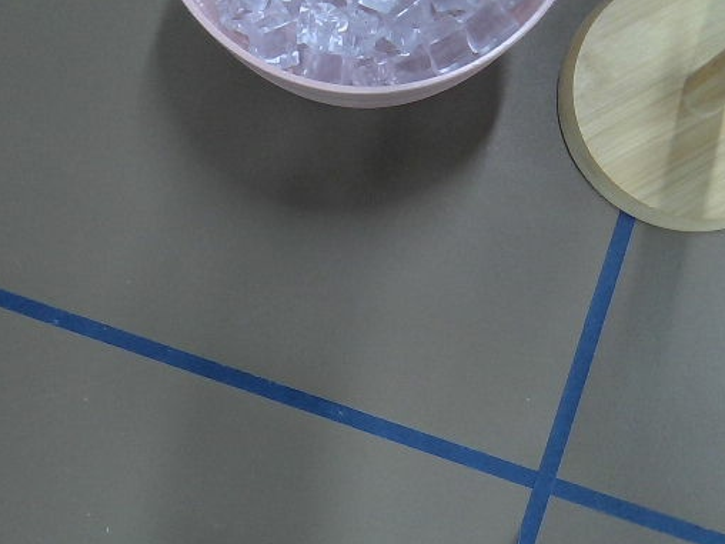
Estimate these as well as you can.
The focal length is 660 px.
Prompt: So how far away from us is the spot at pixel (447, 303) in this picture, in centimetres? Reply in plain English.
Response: The spot at pixel (447, 303) appears at a camera distance of 37.7 cm.

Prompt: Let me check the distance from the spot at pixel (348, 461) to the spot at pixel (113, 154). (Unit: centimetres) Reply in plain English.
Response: The straight-line distance between the spot at pixel (348, 461) and the spot at pixel (113, 154) is 22.3 cm.

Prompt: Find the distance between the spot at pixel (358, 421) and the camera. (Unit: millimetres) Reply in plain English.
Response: The spot at pixel (358, 421) is at a depth of 368 mm.

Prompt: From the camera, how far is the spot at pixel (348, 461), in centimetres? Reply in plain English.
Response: From the lens, the spot at pixel (348, 461) is about 36.5 cm away.

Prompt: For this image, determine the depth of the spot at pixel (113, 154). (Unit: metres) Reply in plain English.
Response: From where the picture was taken, the spot at pixel (113, 154) is about 0.383 m away.

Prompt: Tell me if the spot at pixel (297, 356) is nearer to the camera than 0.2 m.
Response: no

